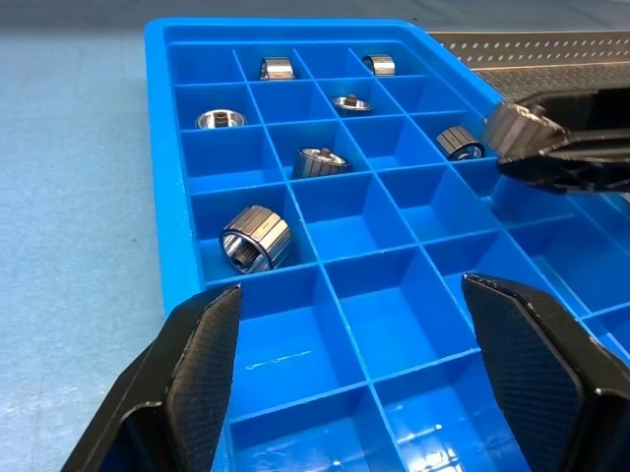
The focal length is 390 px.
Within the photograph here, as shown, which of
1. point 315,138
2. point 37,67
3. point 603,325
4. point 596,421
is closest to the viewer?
point 596,421

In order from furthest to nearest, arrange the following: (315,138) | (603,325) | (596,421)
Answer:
(315,138), (603,325), (596,421)

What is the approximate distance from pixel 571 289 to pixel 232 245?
0.197 metres

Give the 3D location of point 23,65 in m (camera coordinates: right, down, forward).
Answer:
(-0.266, -0.159, 0.347)

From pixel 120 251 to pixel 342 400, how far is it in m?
0.156

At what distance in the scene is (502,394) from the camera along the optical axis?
84 mm

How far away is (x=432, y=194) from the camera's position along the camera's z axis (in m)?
0.256

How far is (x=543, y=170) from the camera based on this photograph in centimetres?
18.3

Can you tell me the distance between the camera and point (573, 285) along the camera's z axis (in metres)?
0.225

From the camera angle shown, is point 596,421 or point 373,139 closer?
point 596,421

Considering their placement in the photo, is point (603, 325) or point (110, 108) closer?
point (603, 325)

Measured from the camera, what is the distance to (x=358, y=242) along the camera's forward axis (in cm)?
23.8

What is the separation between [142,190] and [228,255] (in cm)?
9.9

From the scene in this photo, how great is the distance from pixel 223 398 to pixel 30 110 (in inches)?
13.09

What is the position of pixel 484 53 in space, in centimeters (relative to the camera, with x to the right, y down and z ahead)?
(20.4, -22.5, 46.3)

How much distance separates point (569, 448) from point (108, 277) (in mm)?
218

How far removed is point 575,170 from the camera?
0.175m

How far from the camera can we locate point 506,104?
185 mm

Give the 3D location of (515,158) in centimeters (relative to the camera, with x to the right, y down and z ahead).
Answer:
(9.7, -3.9, 18.6)

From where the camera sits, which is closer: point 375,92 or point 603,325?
point 603,325

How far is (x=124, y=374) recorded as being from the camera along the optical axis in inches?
2.63

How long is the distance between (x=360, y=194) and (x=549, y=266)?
0.409ft

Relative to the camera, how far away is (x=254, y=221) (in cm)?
19.6
